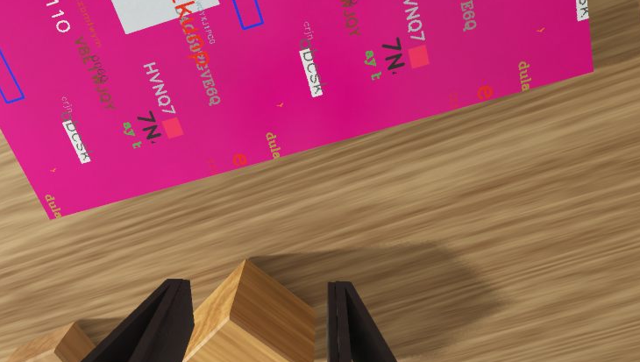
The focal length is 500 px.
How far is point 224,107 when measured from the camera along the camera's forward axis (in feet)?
0.532

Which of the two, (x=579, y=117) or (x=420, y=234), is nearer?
(x=579, y=117)

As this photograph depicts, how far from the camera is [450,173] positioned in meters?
0.196

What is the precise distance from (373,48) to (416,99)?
0.070 ft

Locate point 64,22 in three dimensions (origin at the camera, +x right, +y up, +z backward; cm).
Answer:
(-7.9, 4.9, -15.3)

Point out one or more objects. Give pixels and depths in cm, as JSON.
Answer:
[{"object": "cube", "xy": [250, 336], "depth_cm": 17.9}]

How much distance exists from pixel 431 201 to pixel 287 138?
7.0 cm

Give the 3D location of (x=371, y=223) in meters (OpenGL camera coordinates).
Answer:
(0.021, -0.018, -0.205)

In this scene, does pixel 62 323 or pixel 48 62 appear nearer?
pixel 48 62

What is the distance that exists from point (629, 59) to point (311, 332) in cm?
15.8

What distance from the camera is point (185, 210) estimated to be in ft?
0.671

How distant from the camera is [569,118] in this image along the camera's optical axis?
187mm

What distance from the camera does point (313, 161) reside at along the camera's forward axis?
0.195 m

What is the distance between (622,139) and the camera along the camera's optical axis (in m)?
0.189

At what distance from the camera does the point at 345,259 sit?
0.212 meters

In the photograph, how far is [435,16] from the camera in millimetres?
150

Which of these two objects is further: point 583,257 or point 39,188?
point 583,257

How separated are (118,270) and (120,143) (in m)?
0.074
